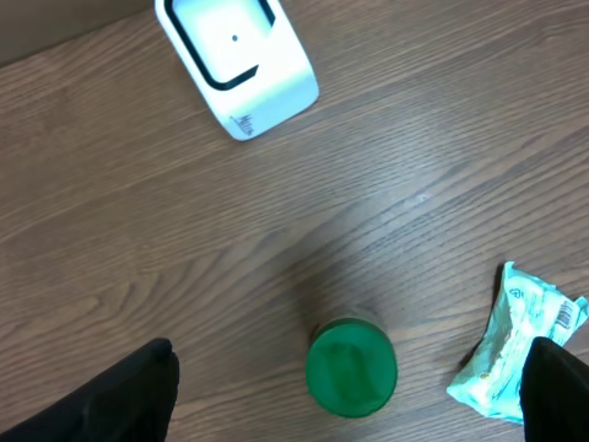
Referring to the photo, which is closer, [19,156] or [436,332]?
[436,332]

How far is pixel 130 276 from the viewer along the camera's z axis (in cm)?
39.6

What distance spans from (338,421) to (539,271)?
0.22 m

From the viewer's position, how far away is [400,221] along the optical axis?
358 millimetres

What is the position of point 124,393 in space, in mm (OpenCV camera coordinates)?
(-33, 34, 81)

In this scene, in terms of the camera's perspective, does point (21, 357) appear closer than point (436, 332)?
No

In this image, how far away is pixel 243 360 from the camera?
373 mm

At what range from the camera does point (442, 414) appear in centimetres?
34.1

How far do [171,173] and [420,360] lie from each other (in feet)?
0.95

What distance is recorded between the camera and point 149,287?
1.287ft

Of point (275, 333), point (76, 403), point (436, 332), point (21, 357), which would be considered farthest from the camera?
point (21, 357)

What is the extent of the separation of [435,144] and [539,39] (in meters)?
0.14

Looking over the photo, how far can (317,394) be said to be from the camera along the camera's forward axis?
0.911 ft

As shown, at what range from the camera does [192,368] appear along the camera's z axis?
380mm

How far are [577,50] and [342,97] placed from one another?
0.22 m

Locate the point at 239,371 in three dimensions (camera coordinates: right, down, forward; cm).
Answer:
(-5.0, 13.9, 37.3)

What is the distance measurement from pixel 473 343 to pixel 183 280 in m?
0.27

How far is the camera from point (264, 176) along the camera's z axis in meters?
0.38

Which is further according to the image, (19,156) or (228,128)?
(19,156)

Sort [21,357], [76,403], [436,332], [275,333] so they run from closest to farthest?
[76,403], [436,332], [275,333], [21,357]

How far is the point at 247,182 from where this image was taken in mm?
383

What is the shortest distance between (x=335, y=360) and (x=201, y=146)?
236 millimetres

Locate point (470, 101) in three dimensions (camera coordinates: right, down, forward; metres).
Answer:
(0.162, -0.110, 0.354)
